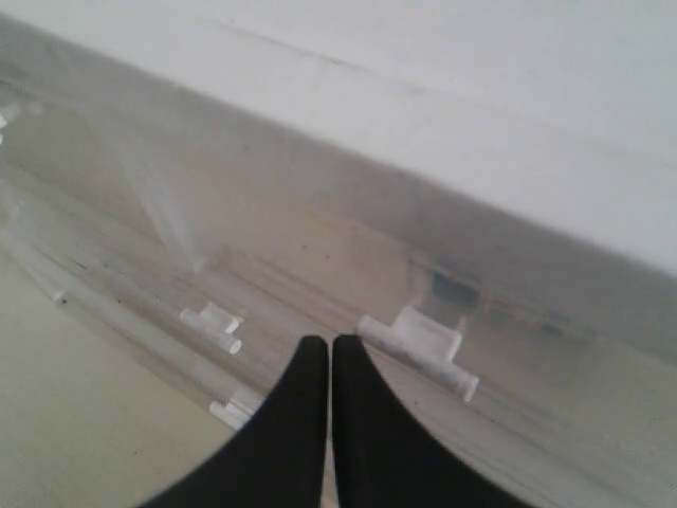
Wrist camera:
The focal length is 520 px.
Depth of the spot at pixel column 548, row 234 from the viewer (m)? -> Approximately 0.072 m
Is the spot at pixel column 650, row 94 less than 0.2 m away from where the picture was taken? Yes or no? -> Yes
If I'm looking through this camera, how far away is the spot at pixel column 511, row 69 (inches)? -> Approximately 3.7 in
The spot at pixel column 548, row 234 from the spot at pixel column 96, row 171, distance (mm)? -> Approximately 171 mm
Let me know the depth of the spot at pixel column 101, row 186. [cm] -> Approximately 20.2 cm
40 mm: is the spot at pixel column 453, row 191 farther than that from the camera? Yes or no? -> Yes
